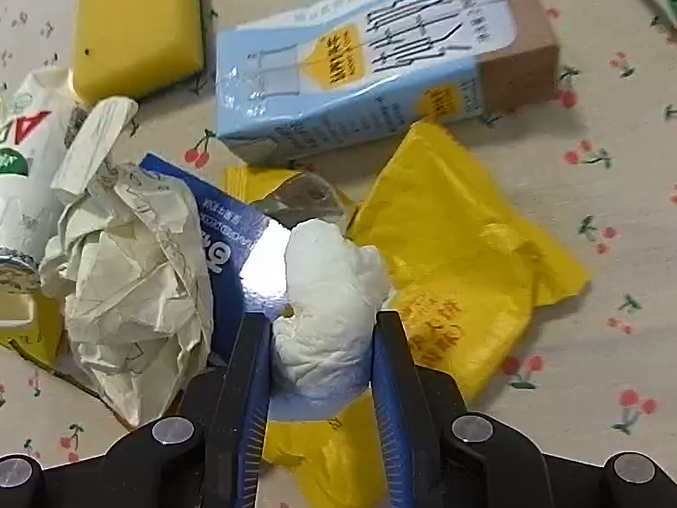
Sanity check: how long is the white tissue wad at pixel (x=320, y=351) really in centimetres? Answer in JSON.
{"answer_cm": 4.4}

Jaw opening for the white tissue wad at pixel (x=320, y=351) in centimetres? Answer in JSON.
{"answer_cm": 2.1}

Need to know the nearer one: the white tissue wad at pixel (x=320, y=351) or the yellow bag at pixel (x=471, y=270). Answer in JSON.
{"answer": "white tissue wad"}

